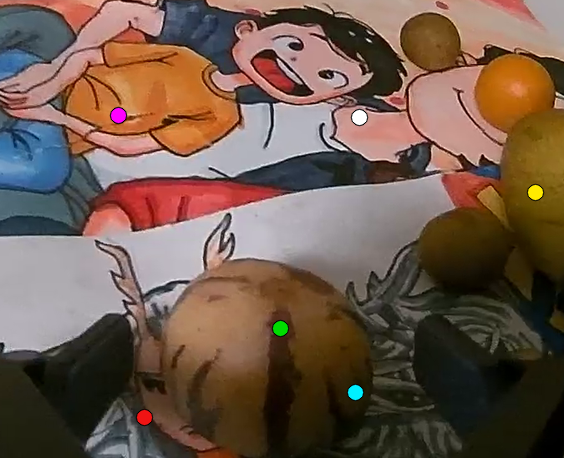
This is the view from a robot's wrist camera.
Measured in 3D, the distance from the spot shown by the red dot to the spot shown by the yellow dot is 5.2 in.
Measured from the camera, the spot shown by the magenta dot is 9.2 in away.
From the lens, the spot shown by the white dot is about 9.9 in away.
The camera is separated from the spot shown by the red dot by 6.1 in.
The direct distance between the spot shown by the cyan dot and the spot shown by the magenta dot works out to 6.0 in.
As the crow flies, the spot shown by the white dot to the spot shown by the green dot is 5.6 in.
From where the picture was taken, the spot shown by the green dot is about 5.1 in away.
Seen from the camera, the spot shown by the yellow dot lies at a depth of 7.1 in.
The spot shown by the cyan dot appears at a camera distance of 5.3 in.
